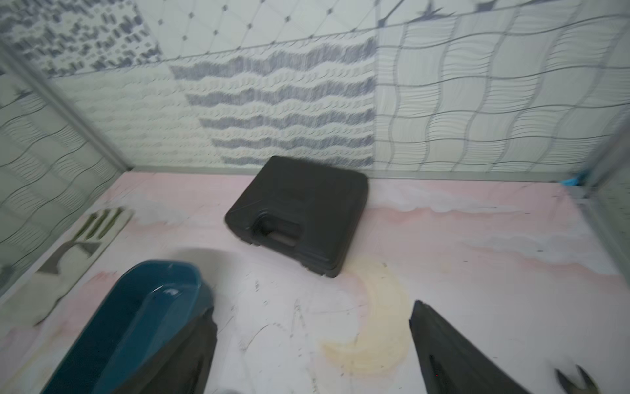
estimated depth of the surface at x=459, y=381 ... 7 centimeters
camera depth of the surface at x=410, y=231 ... 40 centimeters
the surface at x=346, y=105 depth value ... 43 centimeters
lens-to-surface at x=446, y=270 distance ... 35 centimeters
